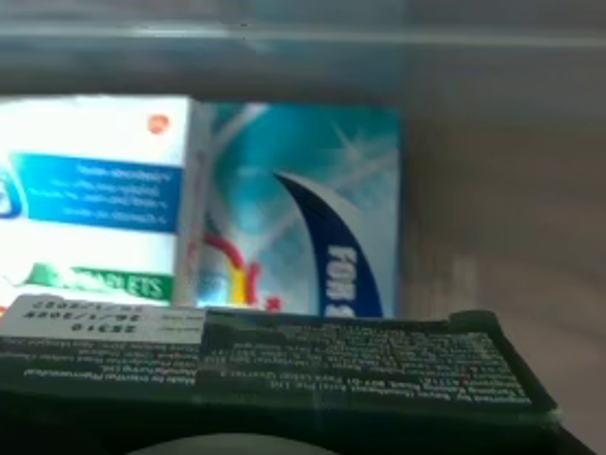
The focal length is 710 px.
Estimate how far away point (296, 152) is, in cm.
17.2
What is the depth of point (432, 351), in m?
0.086
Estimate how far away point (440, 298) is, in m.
0.199
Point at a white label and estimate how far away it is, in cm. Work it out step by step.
Pixel: (44, 316)
Opposite edges: (3, 315), (202, 323)
Size in the image = sqrt((202 - 3)**2 + (323 - 315)**2) = 199 px
Real size ~ 2.5 cm
Distance from the camera = focal length * real size / size in the image = 710 * 2.5 / 199 = 8.9 cm
